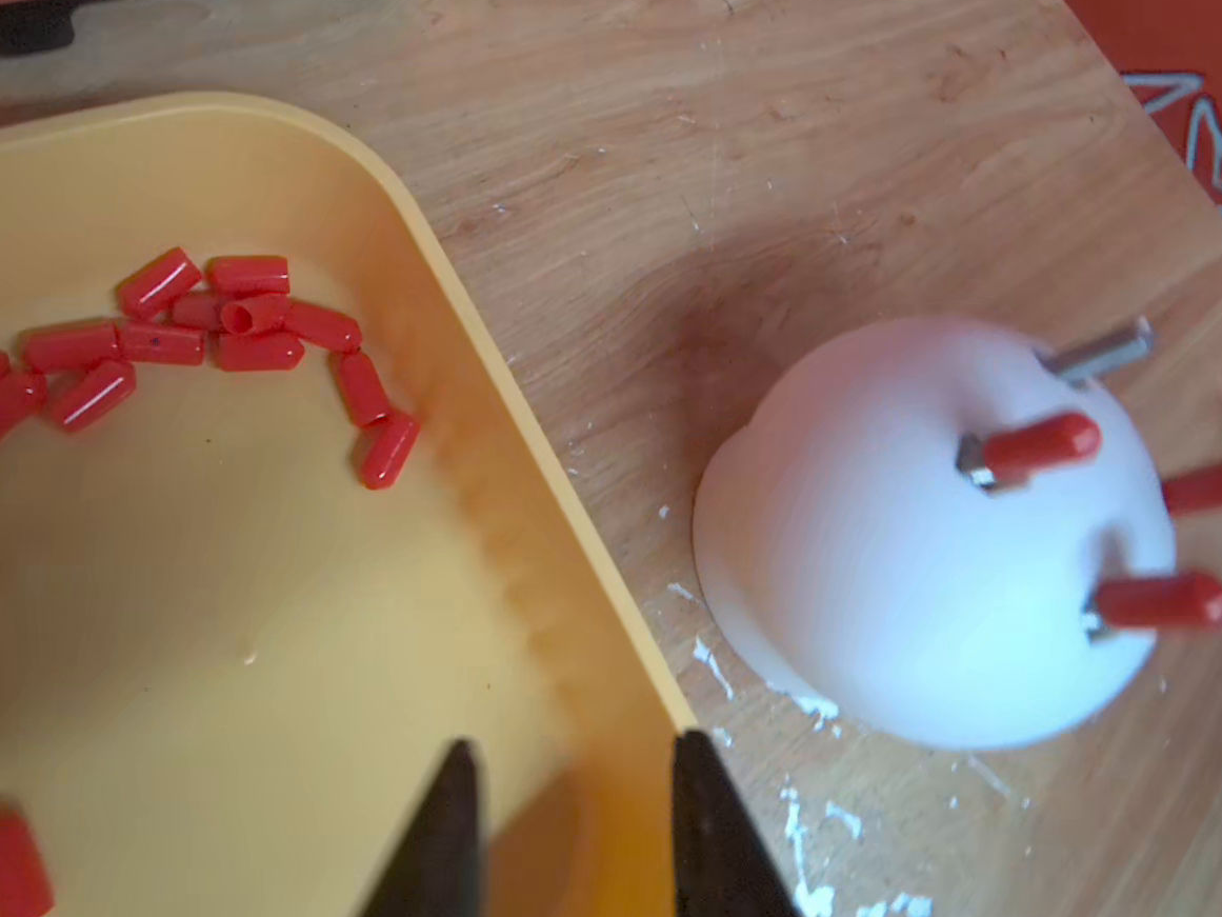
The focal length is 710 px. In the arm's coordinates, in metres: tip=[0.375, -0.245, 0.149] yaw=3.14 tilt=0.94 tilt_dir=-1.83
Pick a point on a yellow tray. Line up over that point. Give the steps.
Yellow tray: pixel (194, 644)
Spot straight below the gripper: (425, 738)
Gap right in the picture ≈ -0.066 m
Gap up in the picture ≈ 0.022 m
Picture right, in the arm's axes = (cos(yaw), sin(yaw)) = (cos(3.14), sin(3.14)) = (-1.000, 0.002)
Picture up, in the arm's axes = (-sin(yaw), cos(yaw)) = (-0.002, -1.000)
Move = gap right × picture right + gap up × picture up = -0.066 × (-1.000, 0.002) + 0.022 × (-0.002, -1.000) = (0.066, -0.022) m
Goal = tip + move = (0.375, -0.245) + (0.066, -0.022) = (0.441, -0.267) m
Distance to move = √(0.066² + (-0.022)²) = 0.070 m
Lined up already (within 0.02 m)? 0.070 ≥ 0.02, so no
